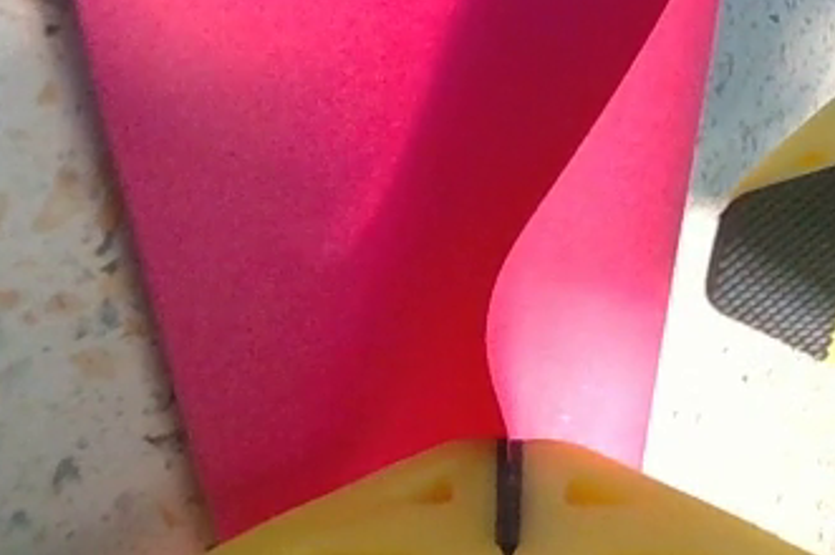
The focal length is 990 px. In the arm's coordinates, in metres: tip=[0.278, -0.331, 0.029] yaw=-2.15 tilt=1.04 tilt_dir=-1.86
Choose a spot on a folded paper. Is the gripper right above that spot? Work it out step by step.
Folded paper: pixel (346, 36)
Spot straight below the gripper: (510, 495)
Offset right in the picture ≈ -0.005 m
Offset up in the picture ≈ 0.043 m
Picture right, in the arm's axes = (cos(yaw), sin(yaw)) = (cos(-2.15), sin(-2.15)) = (-0.547, -0.837)
Picture up, in the arm's axes = (-sin(yaw), cos(yaw)) = (0.837, -0.547)
Move = offset right · picture right + offset up · picture up = -0.005 · (-0.547, -0.837) + 0.043 · (0.837, -0.547) = (0.039, -0.019) m
New position = tip + move = (0.278, -0.331) + (0.039, -0.019) = (0.317, -0.350) m
Distance to move = √(0.039² + (-0.019)²) = 0.043 m
Lined up (within 0.02 m)? 0.043 ≥ 0.02, so no
